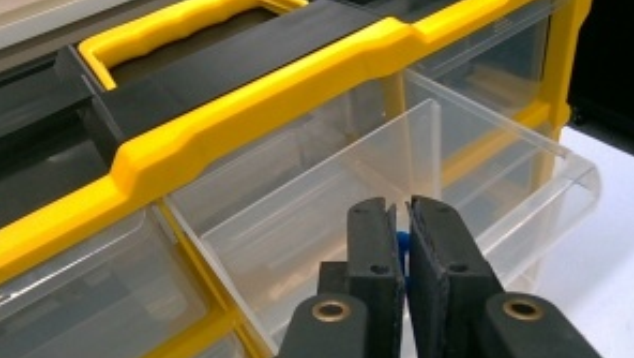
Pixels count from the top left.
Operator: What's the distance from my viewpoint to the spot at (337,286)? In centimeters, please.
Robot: 8.7 cm
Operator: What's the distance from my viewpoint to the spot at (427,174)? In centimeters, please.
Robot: 22.1 cm
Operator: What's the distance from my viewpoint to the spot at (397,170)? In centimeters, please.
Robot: 20.7 cm
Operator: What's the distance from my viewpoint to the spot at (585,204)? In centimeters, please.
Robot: 14.5 cm
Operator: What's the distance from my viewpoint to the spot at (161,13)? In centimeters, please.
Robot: 27.9 cm
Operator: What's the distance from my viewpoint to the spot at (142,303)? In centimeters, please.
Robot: 20.2 cm
